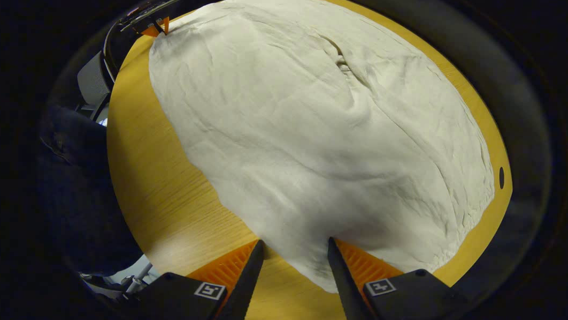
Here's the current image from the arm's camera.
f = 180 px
**Quick check: how far is the trousers at (319, 128) from the desk at (163, 198) in inches?**
7.0

**distance from camera to the trousers at (319, 128) in inches?**
5.8

**Not the pixel distance, the real one: how far is the spot at pixel (205, 166) from the spot at pixel (211, 181) in inches?**
0.7

**How far is the spot at pixel (329, 157) to the spot at pixel (212, 232) in inches?**
5.3

**Using depth, how far is the spot at pixel (294, 51) from the spot at pixel (320, 80) in inches?**
2.1

**What's the range from the camera to the desk at (163, 198) in inches?**
5.8

**What is the depth value of the spot at pixel (212, 232) in inches?**
5.5

